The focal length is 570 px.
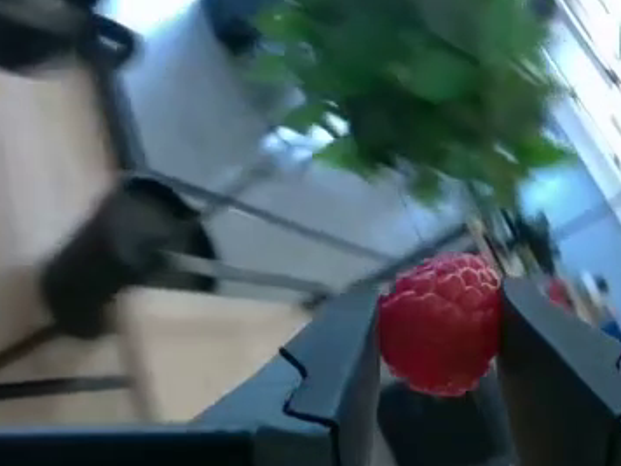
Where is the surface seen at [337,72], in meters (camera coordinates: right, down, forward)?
(0.015, -0.087, 0.306)

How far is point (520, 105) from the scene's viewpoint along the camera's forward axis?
299 mm

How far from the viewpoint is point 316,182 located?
12.346ft

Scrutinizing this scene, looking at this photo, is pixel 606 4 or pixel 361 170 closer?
pixel 361 170

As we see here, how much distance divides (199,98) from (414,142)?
280.0 cm

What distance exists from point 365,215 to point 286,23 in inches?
156.45

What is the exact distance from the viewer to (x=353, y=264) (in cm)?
361.7

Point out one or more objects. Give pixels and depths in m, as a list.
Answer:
- red berry [438, 322]: 0.095 m

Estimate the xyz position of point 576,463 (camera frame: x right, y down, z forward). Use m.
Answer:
(0.032, 0.028, 0.065)

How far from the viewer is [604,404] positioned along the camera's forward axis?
58mm

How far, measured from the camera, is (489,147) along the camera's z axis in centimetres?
29.9

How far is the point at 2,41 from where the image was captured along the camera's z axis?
0.556ft

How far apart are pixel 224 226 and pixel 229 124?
0.765m

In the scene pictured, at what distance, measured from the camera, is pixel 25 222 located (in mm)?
496

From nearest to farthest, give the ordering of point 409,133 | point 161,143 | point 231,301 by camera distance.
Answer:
1. point 409,133
2. point 231,301
3. point 161,143

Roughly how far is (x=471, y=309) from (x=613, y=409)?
39 mm

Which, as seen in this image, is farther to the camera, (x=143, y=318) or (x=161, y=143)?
(x=161, y=143)

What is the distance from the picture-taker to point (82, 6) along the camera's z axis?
17.0cm
